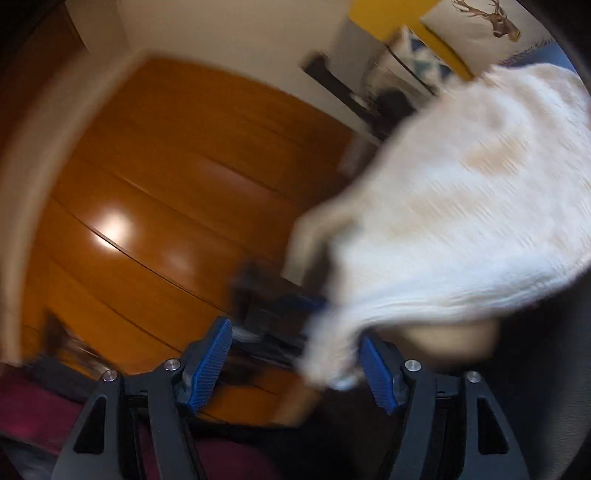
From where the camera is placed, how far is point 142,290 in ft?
3.623

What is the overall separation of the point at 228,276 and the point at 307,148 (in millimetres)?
975

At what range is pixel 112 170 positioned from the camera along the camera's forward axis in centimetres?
106.5

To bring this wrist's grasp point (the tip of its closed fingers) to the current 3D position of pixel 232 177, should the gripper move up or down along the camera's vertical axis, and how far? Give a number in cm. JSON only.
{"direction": "up", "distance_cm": 51.8}

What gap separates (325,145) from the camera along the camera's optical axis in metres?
1.453

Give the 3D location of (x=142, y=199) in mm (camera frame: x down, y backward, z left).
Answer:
(-347, -1132, 908)

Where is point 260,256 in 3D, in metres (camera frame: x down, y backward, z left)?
(-0.006, -1.300, 0.183)

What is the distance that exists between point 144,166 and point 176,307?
2.940 ft

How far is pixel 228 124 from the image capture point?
128.7 centimetres

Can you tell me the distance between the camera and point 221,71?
49.53 inches

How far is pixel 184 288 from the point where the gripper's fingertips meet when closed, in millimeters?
1220

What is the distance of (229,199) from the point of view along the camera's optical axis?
1270 mm

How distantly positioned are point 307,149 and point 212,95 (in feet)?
2.686

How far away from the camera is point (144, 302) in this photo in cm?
110.4

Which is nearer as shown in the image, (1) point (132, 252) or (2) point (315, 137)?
(1) point (132, 252)

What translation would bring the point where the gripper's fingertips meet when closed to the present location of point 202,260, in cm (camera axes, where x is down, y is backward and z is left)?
(-2.0, -108.7, 50.8)

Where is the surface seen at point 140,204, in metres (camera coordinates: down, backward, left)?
(-0.319, -1.128, 0.920)

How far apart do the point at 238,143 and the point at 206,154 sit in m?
0.215

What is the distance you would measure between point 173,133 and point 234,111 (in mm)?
439

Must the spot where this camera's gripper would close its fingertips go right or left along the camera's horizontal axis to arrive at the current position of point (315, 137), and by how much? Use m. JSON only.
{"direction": "right", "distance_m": 0.158}

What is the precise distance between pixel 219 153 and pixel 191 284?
2.672 feet

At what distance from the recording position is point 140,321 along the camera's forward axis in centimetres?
109.1

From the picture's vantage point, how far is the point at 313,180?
1.419 m

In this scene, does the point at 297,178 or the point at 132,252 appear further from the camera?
the point at 297,178
